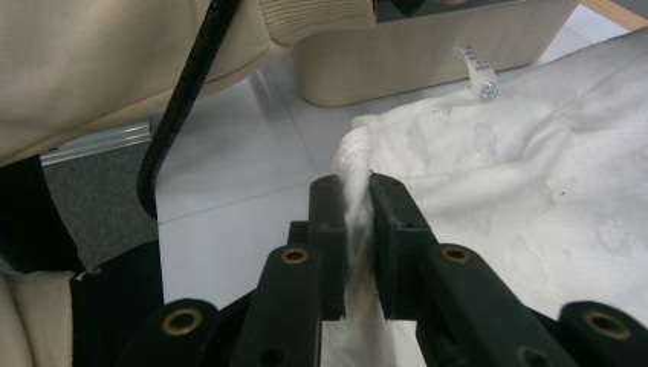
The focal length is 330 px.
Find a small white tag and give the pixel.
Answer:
[480,75]

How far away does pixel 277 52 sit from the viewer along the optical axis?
0.568 feet

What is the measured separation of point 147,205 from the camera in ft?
0.704

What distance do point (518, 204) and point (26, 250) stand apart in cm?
41.3

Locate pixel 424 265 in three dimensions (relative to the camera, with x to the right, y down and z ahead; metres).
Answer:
(0.022, 0.018, 0.071)

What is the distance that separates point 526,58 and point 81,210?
3.628 ft

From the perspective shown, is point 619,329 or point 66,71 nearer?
point 619,329

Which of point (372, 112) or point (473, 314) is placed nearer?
point (473, 314)

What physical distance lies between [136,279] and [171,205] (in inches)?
3.89

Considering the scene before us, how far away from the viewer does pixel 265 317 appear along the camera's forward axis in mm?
54

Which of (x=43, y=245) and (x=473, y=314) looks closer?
(x=473, y=314)

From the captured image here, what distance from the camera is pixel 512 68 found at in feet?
1.011

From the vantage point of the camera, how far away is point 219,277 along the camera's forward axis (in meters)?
0.186

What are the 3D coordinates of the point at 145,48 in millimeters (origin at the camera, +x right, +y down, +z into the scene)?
(-91, -69, 169)

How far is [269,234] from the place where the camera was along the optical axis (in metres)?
0.203

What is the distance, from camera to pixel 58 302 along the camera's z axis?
0.824 feet

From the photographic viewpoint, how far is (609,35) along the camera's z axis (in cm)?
35.8

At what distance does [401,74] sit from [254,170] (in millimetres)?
137
